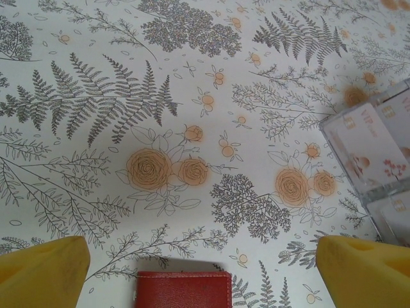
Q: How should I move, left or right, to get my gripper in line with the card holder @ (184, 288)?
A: Left, that's it.
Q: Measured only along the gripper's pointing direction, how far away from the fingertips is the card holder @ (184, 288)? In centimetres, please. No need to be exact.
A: About 6 centimetres along the axis.
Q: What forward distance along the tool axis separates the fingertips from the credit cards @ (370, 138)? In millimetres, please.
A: The credit cards @ (370, 138): 177 millimetres.
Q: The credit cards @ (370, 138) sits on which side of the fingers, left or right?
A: The credit cards @ (370, 138)? right.
